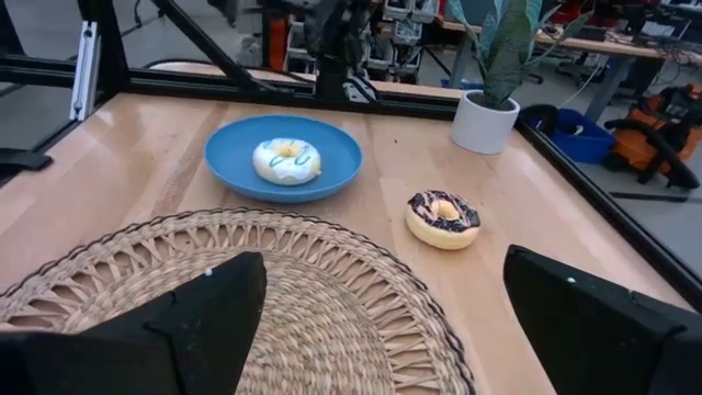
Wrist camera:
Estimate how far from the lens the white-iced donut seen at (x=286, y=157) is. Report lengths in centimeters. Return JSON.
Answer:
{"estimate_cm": 42.0}
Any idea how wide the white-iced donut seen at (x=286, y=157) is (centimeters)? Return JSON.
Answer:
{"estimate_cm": 7.9}
